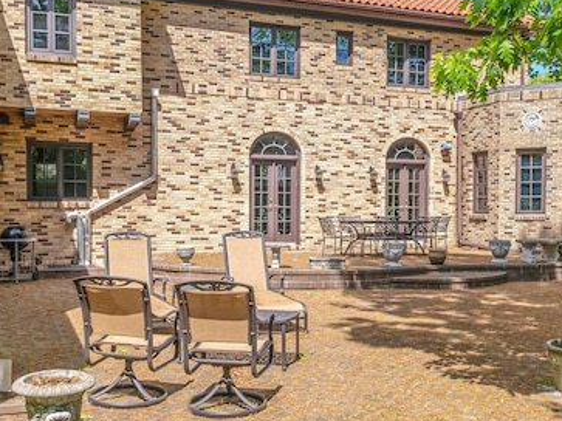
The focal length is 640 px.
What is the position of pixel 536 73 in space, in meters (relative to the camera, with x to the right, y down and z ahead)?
(12.98, -6.96, 31.75)

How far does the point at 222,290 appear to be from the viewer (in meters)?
5.57

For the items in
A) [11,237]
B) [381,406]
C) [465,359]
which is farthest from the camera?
[11,237]

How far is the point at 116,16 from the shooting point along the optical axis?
14.3 metres

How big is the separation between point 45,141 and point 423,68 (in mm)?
10603

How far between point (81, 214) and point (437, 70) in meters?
10.4

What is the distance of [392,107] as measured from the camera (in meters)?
18.0

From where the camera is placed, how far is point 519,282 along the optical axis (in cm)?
1407

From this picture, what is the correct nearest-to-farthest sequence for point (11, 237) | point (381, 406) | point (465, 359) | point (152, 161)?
point (381, 406) < point (465, 359) < point (11, 237) < point (152, 161)

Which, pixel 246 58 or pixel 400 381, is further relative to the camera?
pixel 246 58

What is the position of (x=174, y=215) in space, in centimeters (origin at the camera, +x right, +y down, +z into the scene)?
(-266, 13, 1595)

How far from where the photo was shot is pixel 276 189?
56.0ft

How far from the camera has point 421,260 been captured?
15.4m

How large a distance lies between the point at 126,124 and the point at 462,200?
390 inches

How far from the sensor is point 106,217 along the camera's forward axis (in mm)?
15330

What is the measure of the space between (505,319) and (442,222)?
26.5 ft

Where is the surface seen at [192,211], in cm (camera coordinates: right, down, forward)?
(-223, 1, 1616)

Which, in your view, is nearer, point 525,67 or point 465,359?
point 465,359

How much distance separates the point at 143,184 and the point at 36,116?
286 cm

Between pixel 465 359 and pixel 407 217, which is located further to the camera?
pixel 407 217

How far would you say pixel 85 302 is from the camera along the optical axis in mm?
5974

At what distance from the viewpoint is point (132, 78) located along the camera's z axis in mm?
14544

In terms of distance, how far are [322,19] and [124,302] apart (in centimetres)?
1319
